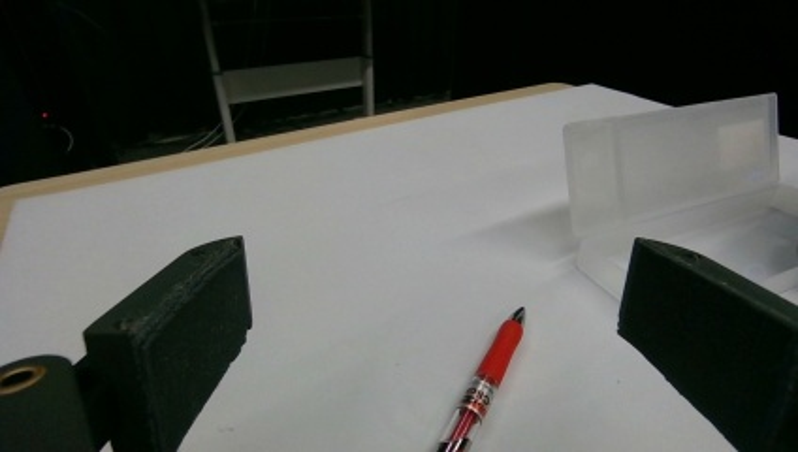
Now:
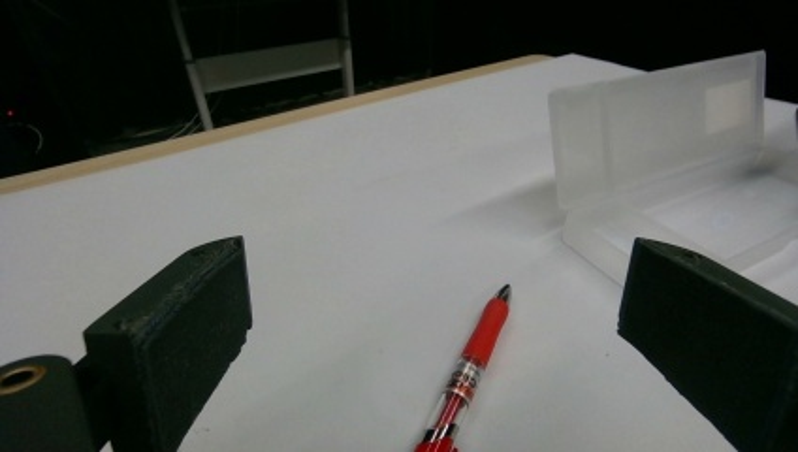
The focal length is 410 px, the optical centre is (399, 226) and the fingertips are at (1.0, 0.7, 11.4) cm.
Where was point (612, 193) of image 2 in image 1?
[626, 222]
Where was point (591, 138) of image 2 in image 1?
[606, 168]
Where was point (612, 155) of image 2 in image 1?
[626, 186]
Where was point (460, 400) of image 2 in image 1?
[473, 416]
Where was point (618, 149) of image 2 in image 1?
[631, 181]
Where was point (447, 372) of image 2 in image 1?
[461, 388]
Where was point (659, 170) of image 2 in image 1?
[673, 203]
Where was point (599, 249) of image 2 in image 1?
[613, 277]
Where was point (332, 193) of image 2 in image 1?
[350, 209]
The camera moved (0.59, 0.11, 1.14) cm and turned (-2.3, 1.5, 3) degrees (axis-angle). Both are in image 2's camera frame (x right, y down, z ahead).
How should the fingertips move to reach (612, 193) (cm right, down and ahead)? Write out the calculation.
In image 1: (626, 222)
Lens distortion: small
With the camera's turn undone = (626, 222) rotated by (2.3, -1.5, -3) degrees = (612, 194)
Shift in y = 194 - 193 = 1 px, too small to triangulate
Depth ≈ 27.1 cm
Right of the camera = (x - centre x) × depth / focal length = (612 - 399) × 27.1 / 410 = 14.1 cm
Down from the camera = (y - centre y) × depth / focal length = (193 - 226) × 27.1 / 410 = -2.2 cm
From the fingertips = (right, down, depth) - fingertips = (14.1, -2.2, 27.1) - (1.0, 0.7, 11.4) = (13.1, -2.9, 15.7) cm
Between the fingers? no
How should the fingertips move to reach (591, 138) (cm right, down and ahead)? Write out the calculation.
In image 1: (606, 168)
Lens distortion: small
With the camera's turn undone = (606, 168) rotated by (2.3, -1.5, -3) degrees = (590, 142)
Shift in y = 142 - 138 = 4 px, too small to triangulate
Depth ≈ 25.2 cm
Right of the camera = (x - centre x) × depth / focal length = (591 - 399) × 25.2 / 410 = 11.8 cm
Down from the camera = (y - centre y) × depth / focal length = (138 - 226) × 25.2 / 410 = -5.4 cm
From the fingertips = (right, down, depth) - fingertips = (11.8, -5.4, 25.2) - (1.0, 0.7, 11.4) = (10.8, -6.1, 13.8) cm
Between the fingers? no
